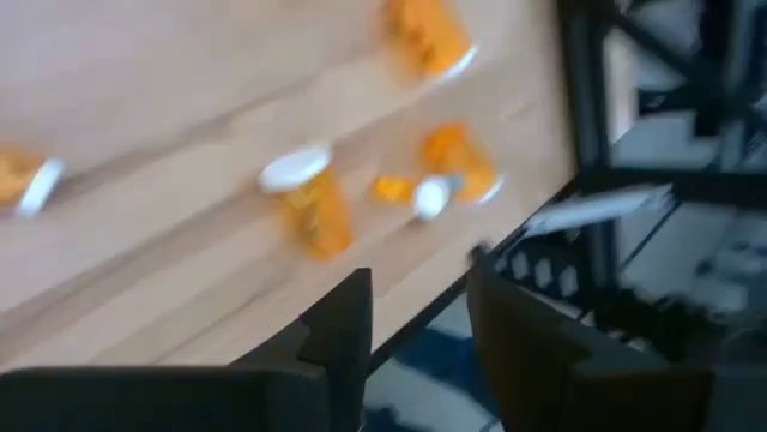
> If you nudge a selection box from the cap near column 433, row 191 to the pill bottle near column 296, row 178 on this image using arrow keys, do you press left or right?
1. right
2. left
2
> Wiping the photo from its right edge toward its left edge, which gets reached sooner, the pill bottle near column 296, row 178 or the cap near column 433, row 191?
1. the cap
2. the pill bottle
1
